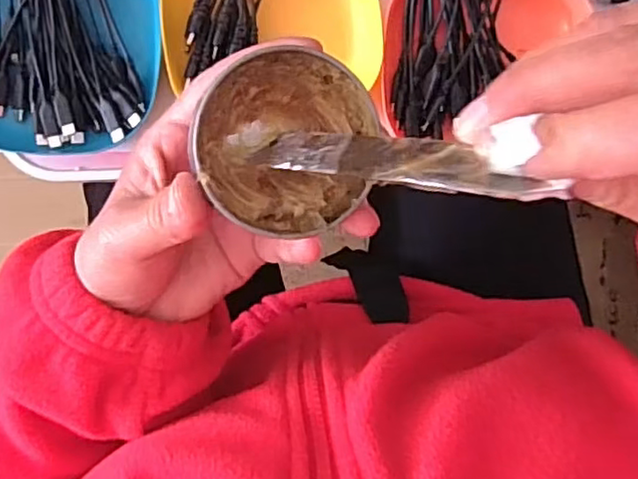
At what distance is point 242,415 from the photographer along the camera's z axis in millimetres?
287

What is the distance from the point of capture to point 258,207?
22.4 centimetres

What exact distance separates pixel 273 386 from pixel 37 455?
10.7 cm

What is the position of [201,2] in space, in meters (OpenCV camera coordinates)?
(-0.078, -0.156, 0.398)

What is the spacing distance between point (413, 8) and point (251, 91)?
0.736ft

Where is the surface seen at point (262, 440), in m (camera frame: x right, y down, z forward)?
(-0.023, 0.077, 0.268)

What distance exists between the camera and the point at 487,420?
26.6 cm

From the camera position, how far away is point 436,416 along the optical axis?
0.882 ft

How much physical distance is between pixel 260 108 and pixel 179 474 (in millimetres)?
140

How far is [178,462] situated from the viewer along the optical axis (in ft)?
0.85

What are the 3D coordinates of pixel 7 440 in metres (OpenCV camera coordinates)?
(-0.137, 0.085, 0.289)

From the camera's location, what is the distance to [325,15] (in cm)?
42.7

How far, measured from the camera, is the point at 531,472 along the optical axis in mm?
245

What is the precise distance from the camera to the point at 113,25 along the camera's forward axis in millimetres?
406

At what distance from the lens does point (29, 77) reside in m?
0.41

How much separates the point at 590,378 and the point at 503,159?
16.5 cm
